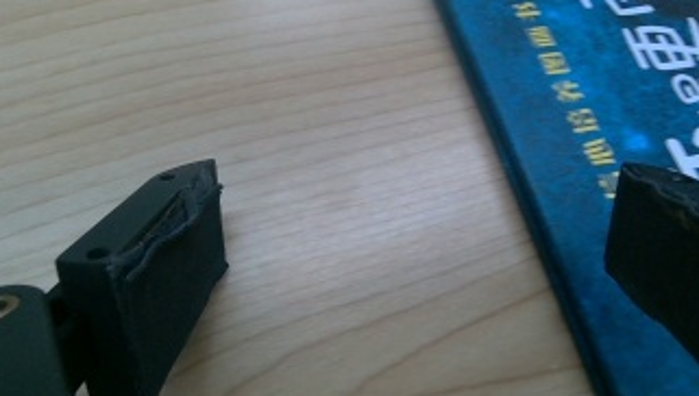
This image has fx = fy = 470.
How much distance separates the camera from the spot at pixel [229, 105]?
11.8 cm.
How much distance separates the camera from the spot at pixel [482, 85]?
12.6 cm.
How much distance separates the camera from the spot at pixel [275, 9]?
13.3 cm.
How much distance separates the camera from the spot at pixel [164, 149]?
11.2 cm.
